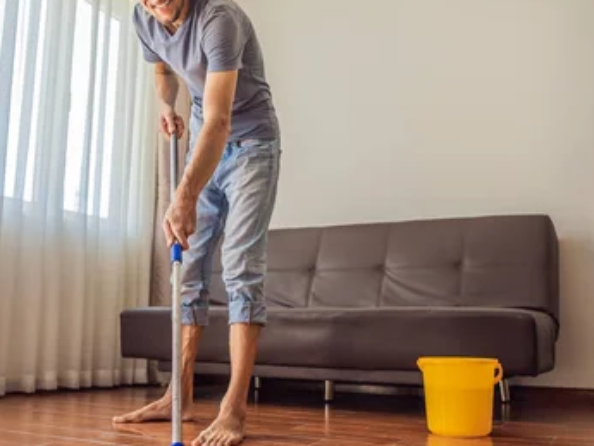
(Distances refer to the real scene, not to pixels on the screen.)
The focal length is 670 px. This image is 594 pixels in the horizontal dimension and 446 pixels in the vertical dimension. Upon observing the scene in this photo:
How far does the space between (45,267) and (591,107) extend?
245cm

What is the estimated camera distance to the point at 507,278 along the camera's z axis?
9.06 feet

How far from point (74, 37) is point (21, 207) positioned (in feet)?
2.81

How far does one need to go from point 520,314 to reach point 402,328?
1.27 feet

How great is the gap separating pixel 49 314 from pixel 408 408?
152 cm

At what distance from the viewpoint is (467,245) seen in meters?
2.89

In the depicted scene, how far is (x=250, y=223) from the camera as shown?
1.71 meters

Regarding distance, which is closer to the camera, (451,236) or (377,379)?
(377,379)

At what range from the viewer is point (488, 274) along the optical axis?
280cm

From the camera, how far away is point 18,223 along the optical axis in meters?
2.66

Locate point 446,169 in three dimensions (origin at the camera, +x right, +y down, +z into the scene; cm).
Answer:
(71, -25, 323)

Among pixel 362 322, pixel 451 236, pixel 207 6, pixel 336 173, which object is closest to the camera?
pixel 207 6

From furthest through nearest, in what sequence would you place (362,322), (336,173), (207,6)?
1. (336,173)
2. (362,322)
3. (207,6)

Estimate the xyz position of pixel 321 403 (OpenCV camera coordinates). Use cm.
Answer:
(9, 71, 267)

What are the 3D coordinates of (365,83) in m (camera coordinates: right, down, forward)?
(0.35, -0.72, 3.48)

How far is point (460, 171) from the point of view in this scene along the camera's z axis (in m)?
3.20

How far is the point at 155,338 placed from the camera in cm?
271

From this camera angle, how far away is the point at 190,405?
1.95 m

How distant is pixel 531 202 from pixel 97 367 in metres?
2.10

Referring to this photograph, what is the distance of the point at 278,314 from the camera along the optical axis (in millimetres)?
2541

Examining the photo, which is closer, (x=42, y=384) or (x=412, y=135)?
(x=42, y=384)

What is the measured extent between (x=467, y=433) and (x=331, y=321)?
2.34 feet

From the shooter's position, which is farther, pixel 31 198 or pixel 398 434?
pixel 31 198
